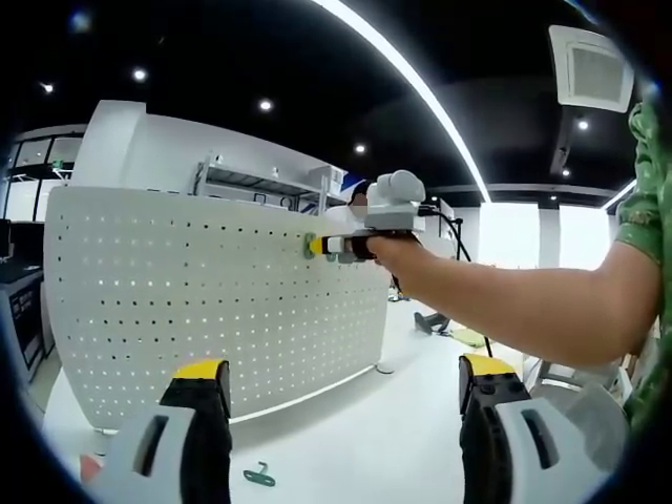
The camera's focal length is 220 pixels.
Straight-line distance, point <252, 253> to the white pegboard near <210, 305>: 9.8 cm.
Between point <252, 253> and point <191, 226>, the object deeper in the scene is point <252, 253>.
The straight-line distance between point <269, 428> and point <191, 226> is 34.8 cm.
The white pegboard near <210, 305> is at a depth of 26.5 cm.
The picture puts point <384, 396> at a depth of 42.0 cm.
